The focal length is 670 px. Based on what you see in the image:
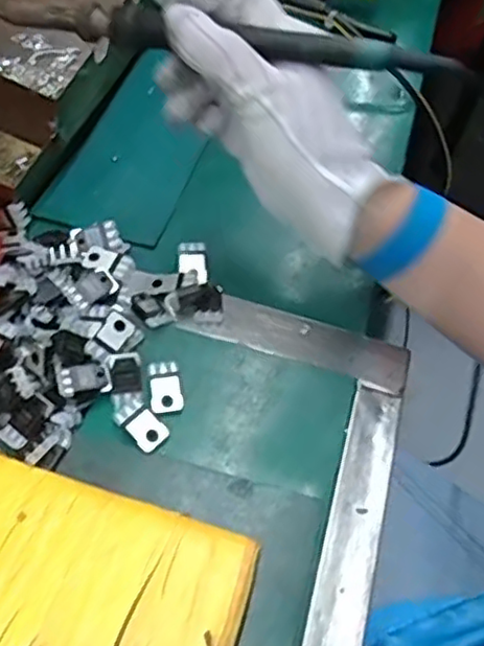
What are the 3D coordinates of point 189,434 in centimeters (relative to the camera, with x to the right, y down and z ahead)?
(-2.7, 5.6, 34.6)

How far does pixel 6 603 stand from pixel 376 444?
18.3 centimetres

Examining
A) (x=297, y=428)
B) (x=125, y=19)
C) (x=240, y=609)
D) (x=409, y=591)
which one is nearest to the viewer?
(x=240, y=609)

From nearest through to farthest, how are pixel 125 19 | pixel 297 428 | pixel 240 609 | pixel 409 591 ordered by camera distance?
pixel 240 609 < pixel 125 19 < pixel 297 428 < pixel 409 591

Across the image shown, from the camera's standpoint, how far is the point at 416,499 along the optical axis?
0.51 m

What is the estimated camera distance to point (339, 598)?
30.1 cm

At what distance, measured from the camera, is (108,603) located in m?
0.28

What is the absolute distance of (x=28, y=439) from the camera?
1.066ft

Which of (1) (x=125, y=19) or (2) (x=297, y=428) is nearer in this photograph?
(1) (x=125, y=19)

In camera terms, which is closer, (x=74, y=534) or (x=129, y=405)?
(x=74, y=534)

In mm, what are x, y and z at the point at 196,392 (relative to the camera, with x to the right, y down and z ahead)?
(-24, 36, 357)

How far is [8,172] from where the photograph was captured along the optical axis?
40.8cm

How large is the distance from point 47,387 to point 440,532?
0.31m

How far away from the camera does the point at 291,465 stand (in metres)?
0.34

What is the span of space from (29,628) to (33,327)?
14.3 centimetres

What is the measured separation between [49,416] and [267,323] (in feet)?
0.41

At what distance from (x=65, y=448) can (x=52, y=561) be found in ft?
0.19

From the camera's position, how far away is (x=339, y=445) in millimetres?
344

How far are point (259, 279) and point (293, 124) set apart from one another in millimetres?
193

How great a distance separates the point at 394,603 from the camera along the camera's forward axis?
47.8cm

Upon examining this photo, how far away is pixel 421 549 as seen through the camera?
1.610 ft

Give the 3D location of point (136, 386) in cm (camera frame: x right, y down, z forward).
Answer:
(-5.5, 3.3, 35.1)

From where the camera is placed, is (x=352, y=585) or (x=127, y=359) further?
(x=127, y=359)
